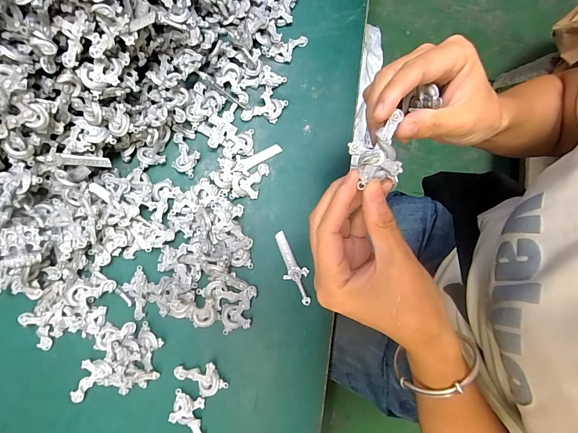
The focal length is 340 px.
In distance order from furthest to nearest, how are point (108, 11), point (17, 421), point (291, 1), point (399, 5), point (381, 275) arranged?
point (399, 5) > point (291, 1) > point (17, 421) > point (108, 11) > point (381, 275)

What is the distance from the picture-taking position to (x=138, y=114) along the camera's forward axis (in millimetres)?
347

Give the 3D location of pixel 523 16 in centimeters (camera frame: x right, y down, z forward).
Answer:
(87.7, -75.1, 125.7)

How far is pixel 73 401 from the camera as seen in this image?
0.318m

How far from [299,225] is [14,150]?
10.40 inches

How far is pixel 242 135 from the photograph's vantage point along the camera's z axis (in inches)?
14.33

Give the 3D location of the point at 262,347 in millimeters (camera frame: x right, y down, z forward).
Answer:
(-26, 131, 338)

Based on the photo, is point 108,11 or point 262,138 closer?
point 108,11

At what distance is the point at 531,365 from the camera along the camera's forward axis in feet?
0.751

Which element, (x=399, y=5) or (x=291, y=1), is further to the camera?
(x=399, y=5)

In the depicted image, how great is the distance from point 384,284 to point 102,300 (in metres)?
0.285

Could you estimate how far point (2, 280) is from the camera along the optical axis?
1.028 ft

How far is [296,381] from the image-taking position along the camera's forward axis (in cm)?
33.1

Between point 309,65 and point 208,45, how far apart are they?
0.113 metres

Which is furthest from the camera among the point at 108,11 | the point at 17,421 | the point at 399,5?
the point at 399,5

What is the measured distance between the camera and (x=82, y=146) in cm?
32.0

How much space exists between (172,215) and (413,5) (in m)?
1.340

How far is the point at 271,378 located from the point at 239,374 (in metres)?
0.031

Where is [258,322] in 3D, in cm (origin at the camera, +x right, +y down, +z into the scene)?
(-3.1, 10.7, 33.9)

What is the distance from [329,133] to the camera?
37.3 centimetres

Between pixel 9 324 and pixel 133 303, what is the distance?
12.3 cm

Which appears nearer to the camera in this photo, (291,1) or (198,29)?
(198,29)

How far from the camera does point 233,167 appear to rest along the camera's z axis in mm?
359
